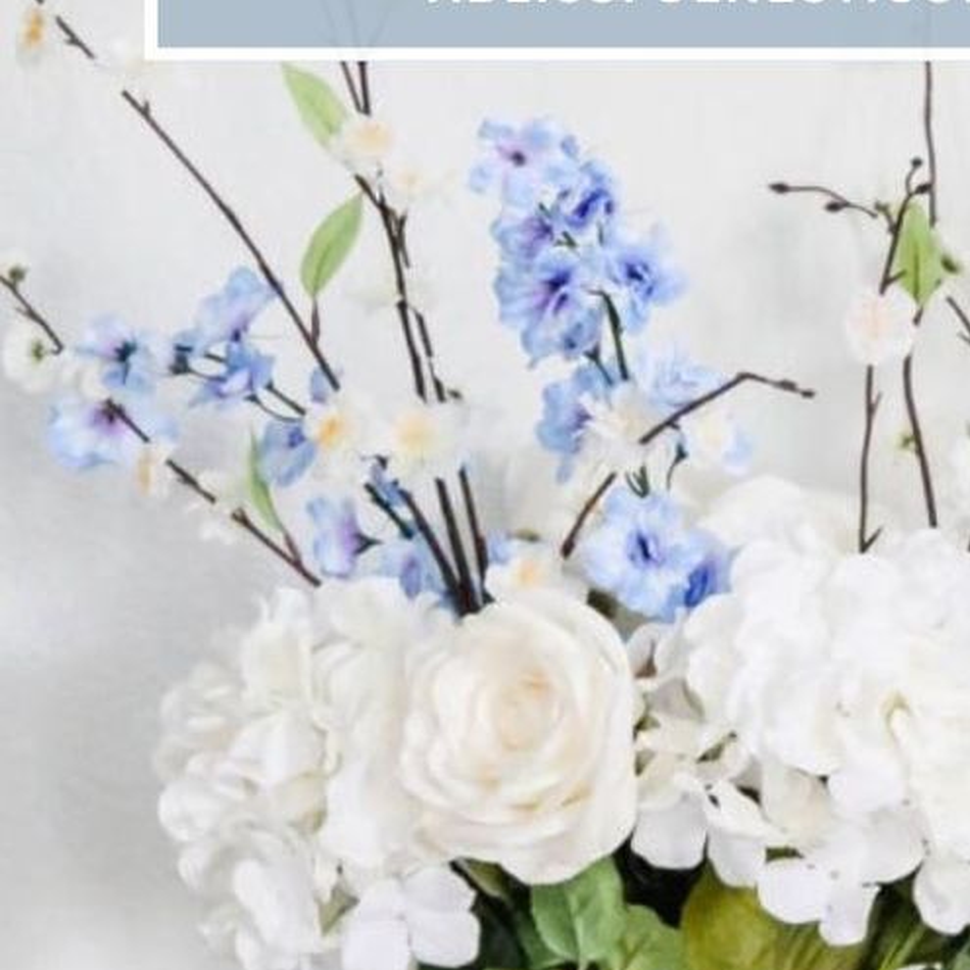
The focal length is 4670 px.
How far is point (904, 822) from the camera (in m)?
1.647
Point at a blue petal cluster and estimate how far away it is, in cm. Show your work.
Location: (604, 353)
Opposite edges: (530, 122), (679, 606)
Apparent size = √((679 - 530)² + (606 - 122)²) = 506 px
Physical size ≈ 18.1 cm
Distance from the camera = focal length · physical size / apparent size = 4670 · 18.1 / 506 = 167.0 cm
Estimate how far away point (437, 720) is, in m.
1.626
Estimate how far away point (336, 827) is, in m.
1.654
